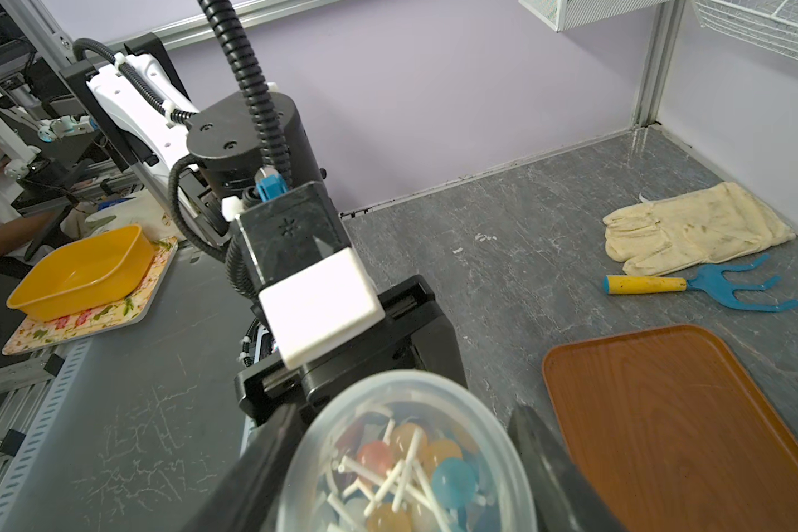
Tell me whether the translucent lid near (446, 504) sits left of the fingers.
no
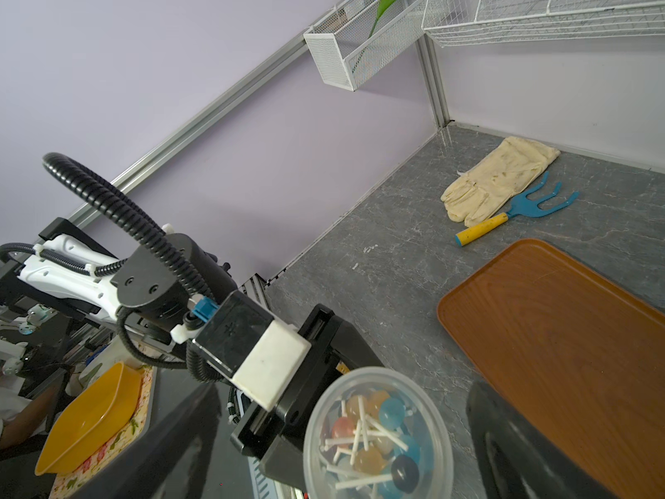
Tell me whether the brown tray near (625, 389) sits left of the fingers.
no
